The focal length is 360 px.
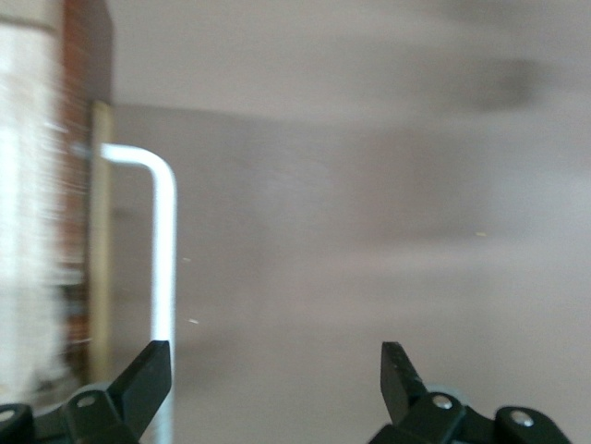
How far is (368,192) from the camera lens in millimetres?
367

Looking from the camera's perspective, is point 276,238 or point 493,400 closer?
point 276,238

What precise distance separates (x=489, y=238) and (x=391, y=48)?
236 millimetres

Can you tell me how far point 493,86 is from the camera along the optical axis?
41.0cm

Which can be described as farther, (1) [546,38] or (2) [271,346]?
(1) [546,38]

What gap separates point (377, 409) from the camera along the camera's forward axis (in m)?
0.365

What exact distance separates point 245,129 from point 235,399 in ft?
0.819

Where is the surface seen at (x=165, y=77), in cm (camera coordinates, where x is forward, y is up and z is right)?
(31.8, 13.3, -11.9)

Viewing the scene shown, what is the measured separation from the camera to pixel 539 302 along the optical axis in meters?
0.421

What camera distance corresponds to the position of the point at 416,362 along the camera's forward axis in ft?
1.238

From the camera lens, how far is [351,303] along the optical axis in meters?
0.360

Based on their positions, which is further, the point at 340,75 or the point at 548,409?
the point at 548,409

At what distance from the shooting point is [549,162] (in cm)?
42.9

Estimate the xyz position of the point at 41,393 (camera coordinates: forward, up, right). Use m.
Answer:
(0.253, -0.119, -0.183)

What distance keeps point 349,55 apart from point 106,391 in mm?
357

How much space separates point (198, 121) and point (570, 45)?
1.512 feet

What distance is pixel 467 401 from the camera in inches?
15.45
